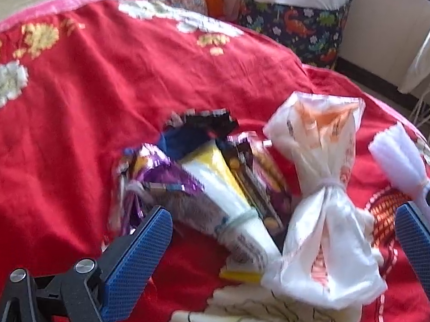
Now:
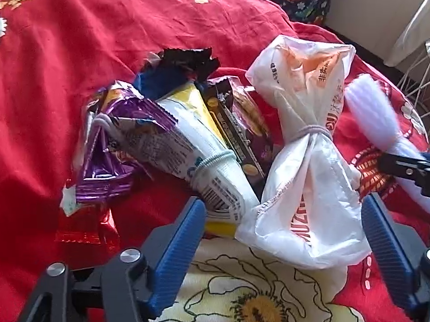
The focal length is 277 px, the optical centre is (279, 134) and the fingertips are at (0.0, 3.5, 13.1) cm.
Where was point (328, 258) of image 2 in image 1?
[344, 299]
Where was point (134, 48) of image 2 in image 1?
[156, 103]
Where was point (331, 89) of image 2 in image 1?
[343, 143]
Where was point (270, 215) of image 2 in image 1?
[293, 264]
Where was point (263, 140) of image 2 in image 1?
[282, 194]
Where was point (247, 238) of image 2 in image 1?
[272, 285]
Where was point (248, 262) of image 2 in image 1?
[271, 305]
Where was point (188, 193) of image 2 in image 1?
[215, 247]
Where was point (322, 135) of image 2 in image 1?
[337, 188]
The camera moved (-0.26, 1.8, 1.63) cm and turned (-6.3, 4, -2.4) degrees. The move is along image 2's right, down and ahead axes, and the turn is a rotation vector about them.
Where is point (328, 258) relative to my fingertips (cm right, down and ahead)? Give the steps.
Same point in image 1: (344, 299)
Lens distortion: too large to triangulate
Depth by eye ≈ 12.2 cm
Right of the camera ≈ 2.3 cm
Down from the camera ≈ 6.0 cm
Offset = (right, down, depth) − fingertips = (2.3, 6.0, 12.2) − (0.0, 3.5, 13.1) = (2.3, 2.5, -0.9) cm
Would closing now pinch that exact spot? no
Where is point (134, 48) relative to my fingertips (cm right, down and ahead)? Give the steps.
Same point in image 1: (156, 103)
Lens distortion: too large to triangulate
Depth by eye ≈ 22.3 cm
Right of the camera ≈ -13.5 cm
Down from the camera ≈ -8.1 cm
Offset = (right, down, depth) − fingertips = (-13.5, -8.1, 22.3) − (0.0, 3.5, 13.1) = (-13.5, -11.6, 9.2) cm
Would closing now pinch that exact spot? no
